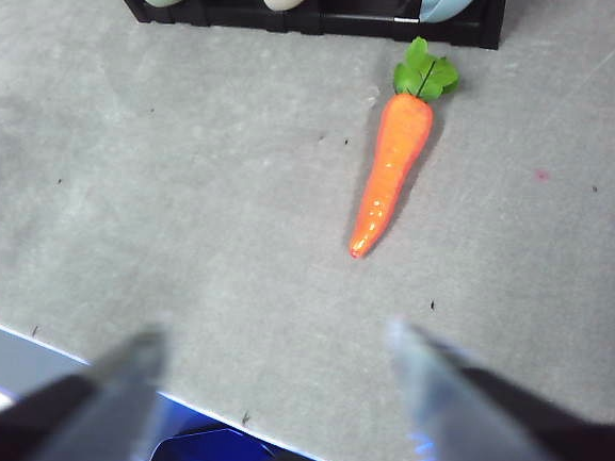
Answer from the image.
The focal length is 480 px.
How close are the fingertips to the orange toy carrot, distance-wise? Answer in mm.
~316 millimeters
